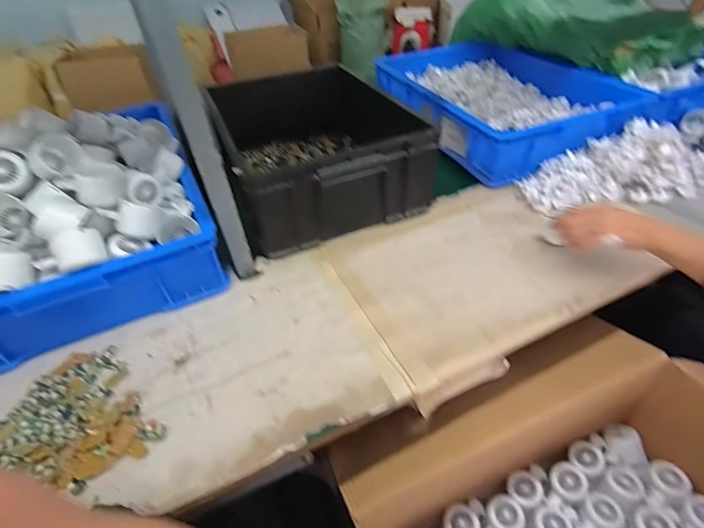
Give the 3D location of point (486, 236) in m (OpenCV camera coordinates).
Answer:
(0.243, -0.049, 0.717)

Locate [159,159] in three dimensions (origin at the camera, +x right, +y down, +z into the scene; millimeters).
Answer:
(-317, -172, 654)

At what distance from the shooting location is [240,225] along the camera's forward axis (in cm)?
61.3

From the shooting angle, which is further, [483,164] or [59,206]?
[483,164]

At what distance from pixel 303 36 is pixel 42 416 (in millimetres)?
2657

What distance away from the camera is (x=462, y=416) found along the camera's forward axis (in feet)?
1.92

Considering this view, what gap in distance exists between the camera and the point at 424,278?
634mm

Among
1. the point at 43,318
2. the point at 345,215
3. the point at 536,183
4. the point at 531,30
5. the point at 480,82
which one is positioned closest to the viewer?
the point at 43,318

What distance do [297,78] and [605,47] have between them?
0.75m

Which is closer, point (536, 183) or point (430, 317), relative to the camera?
point (430, 317)

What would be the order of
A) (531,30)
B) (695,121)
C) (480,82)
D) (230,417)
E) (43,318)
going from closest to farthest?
(230,417), (43,318), (695,121), (531,30), (480,82)

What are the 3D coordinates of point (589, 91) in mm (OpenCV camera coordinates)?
(604, -441, 1011)

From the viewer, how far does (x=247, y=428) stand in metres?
0.47

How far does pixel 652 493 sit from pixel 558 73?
1.01 m

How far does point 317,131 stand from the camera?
1.03 m

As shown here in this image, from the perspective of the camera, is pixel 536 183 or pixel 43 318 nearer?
pixel 43 318

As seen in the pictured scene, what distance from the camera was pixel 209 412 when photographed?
485 millimetres

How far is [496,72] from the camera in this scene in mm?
1209

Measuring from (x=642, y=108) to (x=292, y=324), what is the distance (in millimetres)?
910

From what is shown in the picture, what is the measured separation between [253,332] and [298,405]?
0.14 meters

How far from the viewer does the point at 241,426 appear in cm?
46.9

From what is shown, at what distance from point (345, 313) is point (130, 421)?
0.999 ft

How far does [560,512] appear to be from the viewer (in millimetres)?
644
